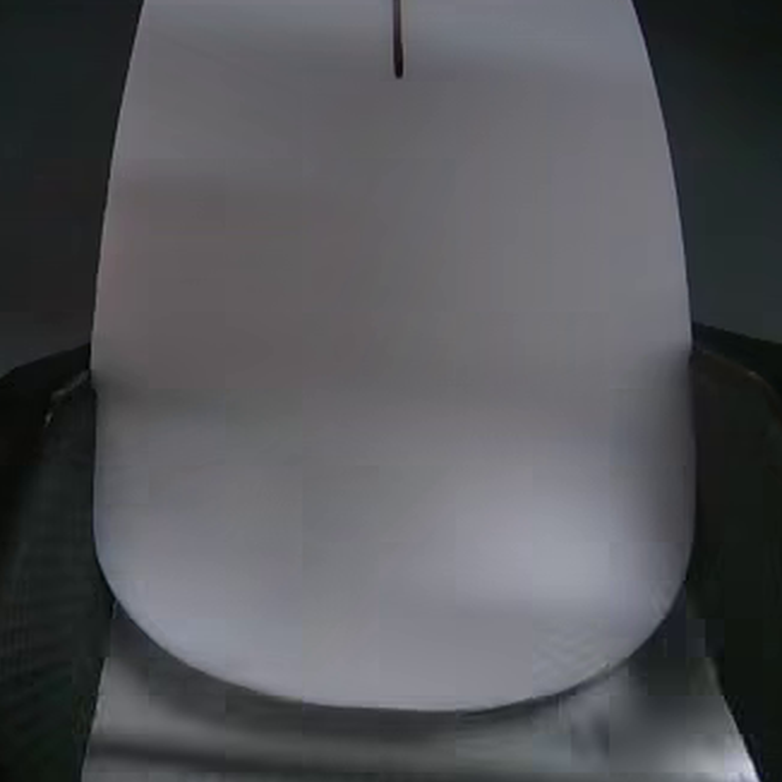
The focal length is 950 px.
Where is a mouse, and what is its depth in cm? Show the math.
Location: (389, 351)
Endpoints: (97, 281), (684, 281)
Size in the image = 684 - 97 = 587 px
True size ≈ 5.6 cm
Depth = focal length * true size / size in the image = 950 * 5.6 / 587 = 9.1 cm
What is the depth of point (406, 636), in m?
0.081
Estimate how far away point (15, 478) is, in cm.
6.9
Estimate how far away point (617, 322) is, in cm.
8.8
